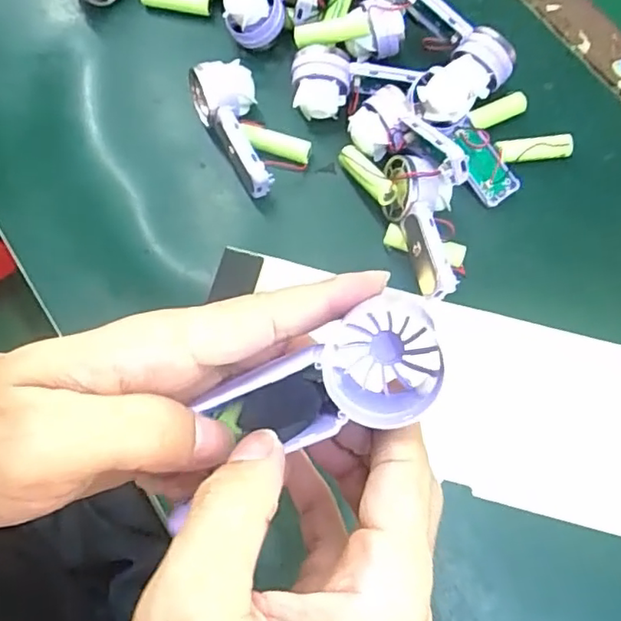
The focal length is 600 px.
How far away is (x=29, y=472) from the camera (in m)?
0.167

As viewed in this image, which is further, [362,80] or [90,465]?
[362,80]

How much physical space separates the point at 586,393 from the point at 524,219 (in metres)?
0.115

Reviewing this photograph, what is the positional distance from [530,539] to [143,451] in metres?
0.244

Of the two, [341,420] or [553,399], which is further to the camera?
[553,399]

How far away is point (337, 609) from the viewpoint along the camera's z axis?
157mm

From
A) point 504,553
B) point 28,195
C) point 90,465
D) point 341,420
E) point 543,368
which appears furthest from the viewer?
point 28,195

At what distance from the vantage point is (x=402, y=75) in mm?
395

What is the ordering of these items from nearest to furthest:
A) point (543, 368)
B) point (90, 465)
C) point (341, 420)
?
point (90, 465) < point (341, 420) < point (543, 368)

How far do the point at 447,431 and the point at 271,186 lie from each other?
7.34 inches

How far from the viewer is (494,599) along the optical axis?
322 mm

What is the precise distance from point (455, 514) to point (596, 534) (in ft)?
0.251

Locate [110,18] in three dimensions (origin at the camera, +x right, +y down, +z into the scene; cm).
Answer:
(-15.0, -21.9, 45.3)

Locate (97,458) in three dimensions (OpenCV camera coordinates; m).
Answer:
(-0.061, 0.042, 0.172)

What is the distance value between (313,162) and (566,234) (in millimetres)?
171

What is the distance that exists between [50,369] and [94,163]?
26.4 cm

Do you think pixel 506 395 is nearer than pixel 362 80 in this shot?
Yes

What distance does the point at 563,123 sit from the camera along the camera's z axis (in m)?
0.413

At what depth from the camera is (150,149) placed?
41.2cm

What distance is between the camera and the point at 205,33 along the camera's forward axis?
43.9 cm

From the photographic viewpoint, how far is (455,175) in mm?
343

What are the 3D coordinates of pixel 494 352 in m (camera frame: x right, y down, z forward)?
(0.111, 0.025, 0.365)

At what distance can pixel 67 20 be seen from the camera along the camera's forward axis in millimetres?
451
